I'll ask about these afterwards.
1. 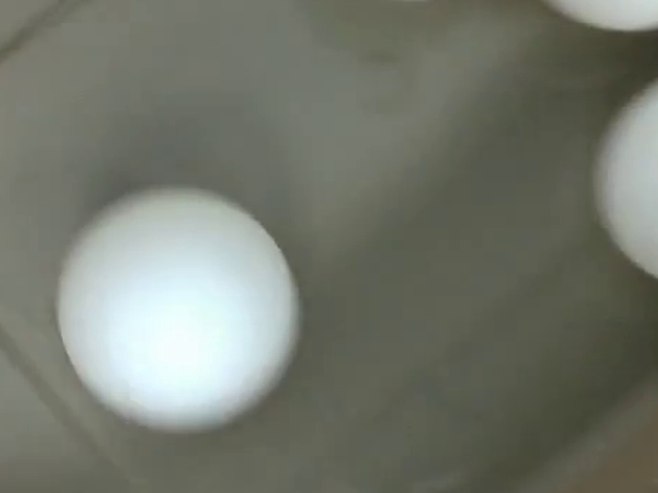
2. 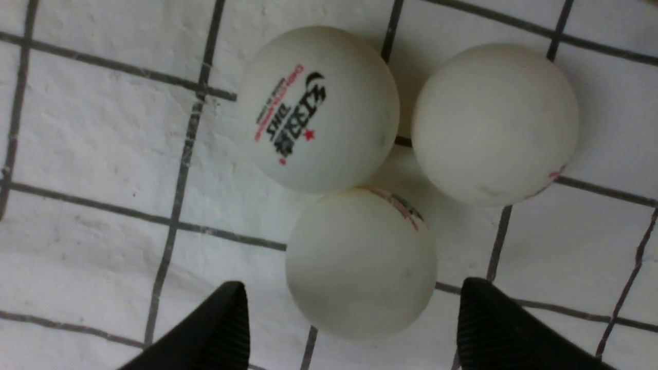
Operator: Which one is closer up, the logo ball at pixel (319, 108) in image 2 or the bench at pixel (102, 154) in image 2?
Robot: the logo ball
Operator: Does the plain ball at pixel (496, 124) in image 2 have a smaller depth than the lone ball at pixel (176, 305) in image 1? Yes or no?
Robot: yes
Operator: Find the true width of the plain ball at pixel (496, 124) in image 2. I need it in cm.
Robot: 3.8 centimetres
